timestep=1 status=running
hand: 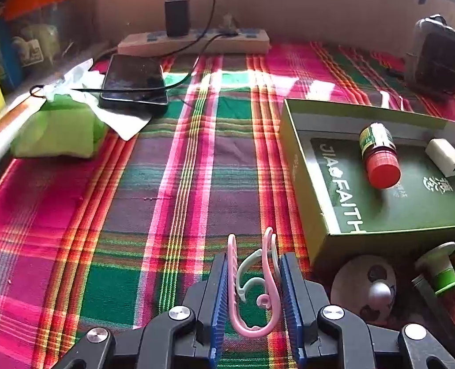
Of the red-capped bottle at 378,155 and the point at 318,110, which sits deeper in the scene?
point at 318,110

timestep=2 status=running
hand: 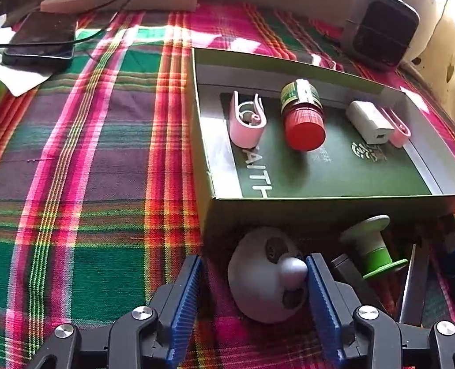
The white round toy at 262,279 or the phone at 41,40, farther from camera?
phone

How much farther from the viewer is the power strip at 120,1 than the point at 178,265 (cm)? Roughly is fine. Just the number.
19

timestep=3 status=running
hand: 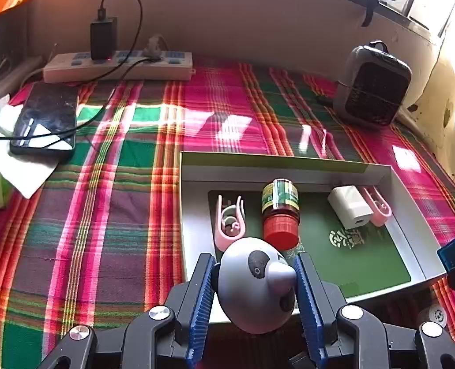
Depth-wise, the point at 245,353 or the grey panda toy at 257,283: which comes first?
grey panda toy at 257,283

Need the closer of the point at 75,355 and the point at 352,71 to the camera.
point at 75,355

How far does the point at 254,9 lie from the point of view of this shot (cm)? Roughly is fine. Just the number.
44

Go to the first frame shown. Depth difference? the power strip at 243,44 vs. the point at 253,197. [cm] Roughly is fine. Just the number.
20

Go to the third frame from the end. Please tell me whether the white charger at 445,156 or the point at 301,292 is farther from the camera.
white charger at 445,156

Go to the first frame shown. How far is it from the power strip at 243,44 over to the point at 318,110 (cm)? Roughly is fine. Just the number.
23

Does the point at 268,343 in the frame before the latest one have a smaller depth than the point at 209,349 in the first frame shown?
No

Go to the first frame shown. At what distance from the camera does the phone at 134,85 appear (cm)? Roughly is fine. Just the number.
28

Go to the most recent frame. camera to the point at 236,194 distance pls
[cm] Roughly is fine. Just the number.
25

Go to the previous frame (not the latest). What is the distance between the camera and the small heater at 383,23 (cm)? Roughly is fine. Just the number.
31

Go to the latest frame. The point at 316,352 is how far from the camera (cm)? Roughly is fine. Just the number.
7

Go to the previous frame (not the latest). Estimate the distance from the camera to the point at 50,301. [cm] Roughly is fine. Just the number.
10

